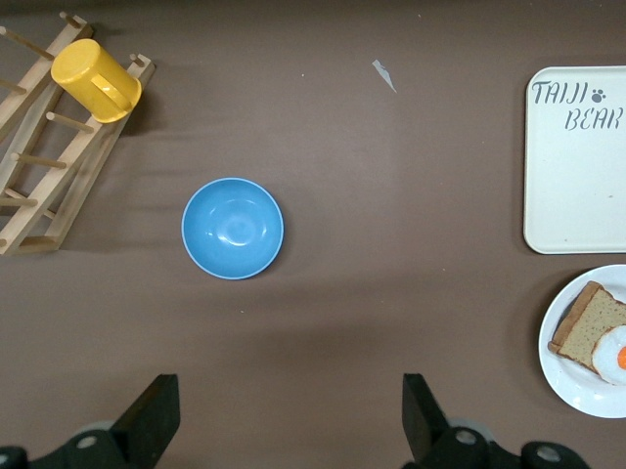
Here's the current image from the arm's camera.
Operator: Could you tell me how far apart the blue bowl at pixel column 233, row 228 and point column 55, row 269 really are?
(A) 45 centimetres
(B) 27 centimetres
Robot: B
Operator: Estimate the camera's range to the blue bowl at pixel column 233, row 228.
(A) 37 centimetres
(B) 25 centimetres
(C) 54 centimetres
Robot: C
Operator: From the camera, how far is point column 384, row 194?
(A) 55 centimetres
(B) 114 centimetres
(C) 239 centimetres
Robot: A
Operator: dist point column 562, row 298 to point column 181, row 292?
(A) 113 centimetres
(B) 55 centimetres
Robot: B
Operator: What depth would a depth sensor at the camera report for point column 562, row 298?
(A) 96 centimetres
(B) 53 centimetres
Robot: B
Operator: Camera distance of point column 428, row 144?
(A) 110 centimetres
(B) 54 centimetres
Robot: B
